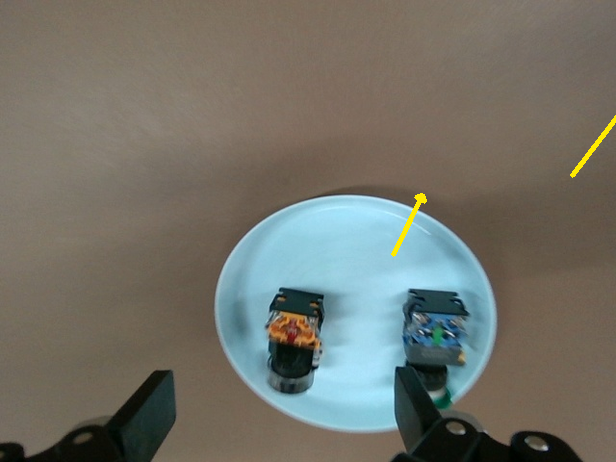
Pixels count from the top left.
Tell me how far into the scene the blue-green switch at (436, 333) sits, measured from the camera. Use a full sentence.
The image puts the blue-green switch at (436, 333) at a depth of 22.9 cm.
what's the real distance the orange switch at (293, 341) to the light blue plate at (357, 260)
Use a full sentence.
A straight line from the orange switch at (293, 341) to the light blue plate at (357, 260) would be 6.8 cm long.
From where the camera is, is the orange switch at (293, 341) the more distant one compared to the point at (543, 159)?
Yes
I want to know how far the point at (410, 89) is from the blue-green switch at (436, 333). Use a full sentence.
The segment joining the point at (410, 89) and the blue-green switch at (436, 333) has a length of 14.5 cm.
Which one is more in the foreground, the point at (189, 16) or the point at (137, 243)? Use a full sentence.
Between the point at (189, 16) and the point at (137, 243), the lens is nearest to the point at (189, 16).
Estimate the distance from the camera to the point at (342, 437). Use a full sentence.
The point at (342, 437) has a depth from the camera of 31.2 cm.
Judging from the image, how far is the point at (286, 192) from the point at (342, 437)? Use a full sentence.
The vector from the point at (286, 192) to the point at (342, 437) has a length of 21.5 cm.
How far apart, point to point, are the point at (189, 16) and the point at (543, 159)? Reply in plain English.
Straight-line distance, the point at (189, 16) to the point at (543, 159): 21.6 cm.
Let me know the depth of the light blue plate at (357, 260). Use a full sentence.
The distance between the camera and the light blue plate at (357, 260) comes out to 24.7 cm.
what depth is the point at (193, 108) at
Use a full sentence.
The image puts the point at (193, 108) at a depth of 22.8 cm.
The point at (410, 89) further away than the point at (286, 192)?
No
